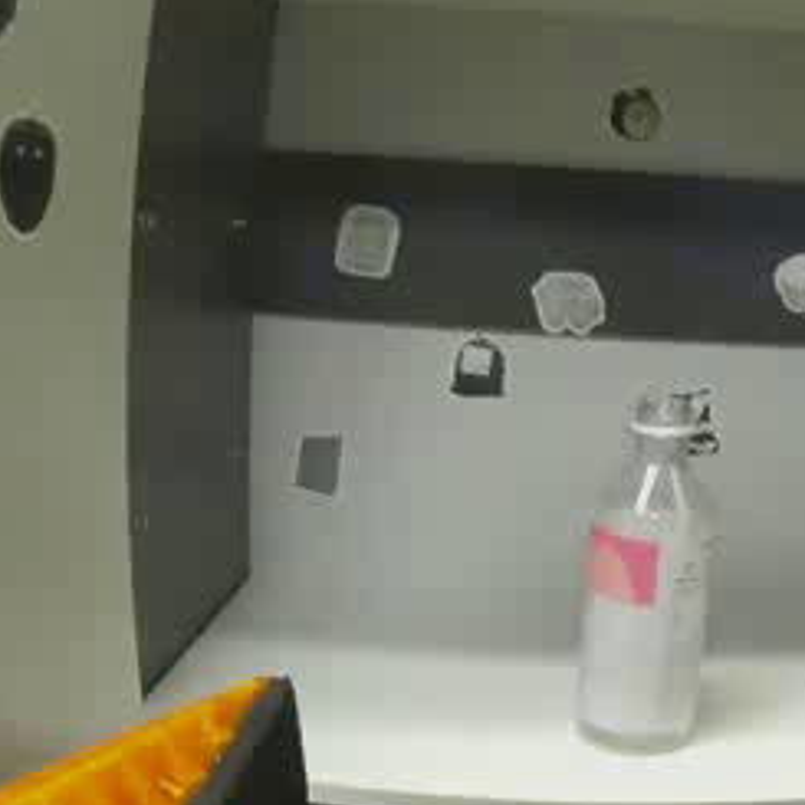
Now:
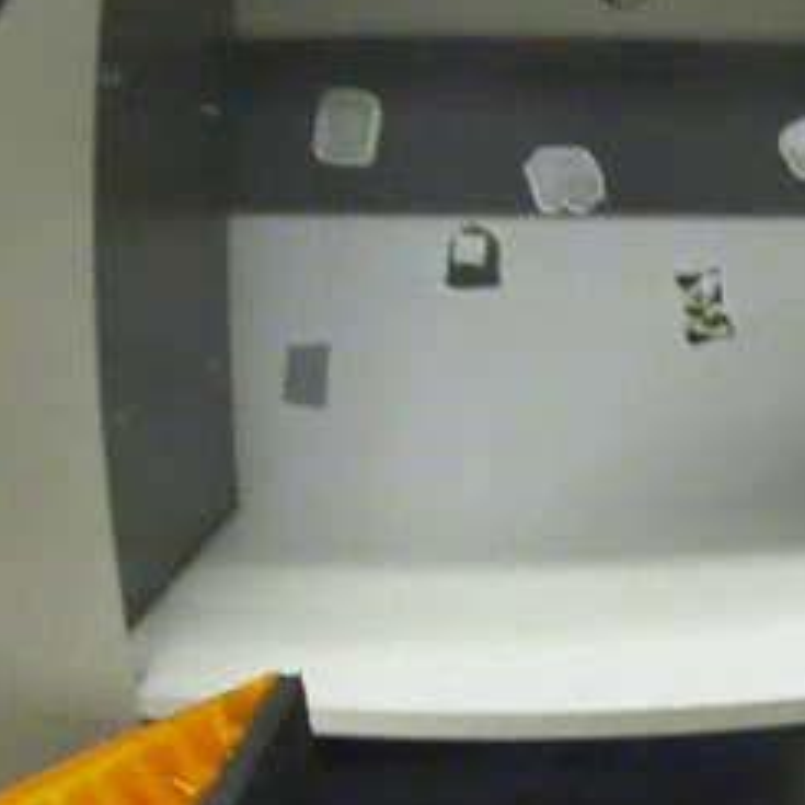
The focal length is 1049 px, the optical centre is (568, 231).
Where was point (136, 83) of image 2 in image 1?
[170, 222]
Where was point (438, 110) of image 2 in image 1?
[453, 230]
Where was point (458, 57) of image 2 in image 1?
[474, 181]
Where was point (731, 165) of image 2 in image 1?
[727, 295]
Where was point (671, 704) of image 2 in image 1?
[608, 804]
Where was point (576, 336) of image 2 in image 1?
[571, 444]
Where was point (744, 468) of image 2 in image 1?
[721, 571]
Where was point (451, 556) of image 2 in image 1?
[438, 643]
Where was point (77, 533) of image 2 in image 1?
[105, 629]
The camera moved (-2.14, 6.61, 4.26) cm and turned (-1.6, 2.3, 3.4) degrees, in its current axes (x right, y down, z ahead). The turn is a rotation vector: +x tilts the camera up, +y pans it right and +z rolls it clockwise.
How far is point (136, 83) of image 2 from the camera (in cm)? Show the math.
Same point in image 1: (170, 222)
Lens distortion: too large to triangulate
Estimated depth ≈ 42.7 cm
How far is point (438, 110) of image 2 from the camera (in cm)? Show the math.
Same point in image 1: (453, 230)
Lens distortion: too large to triangulate
Estimated depth ≈ 62.0 cm
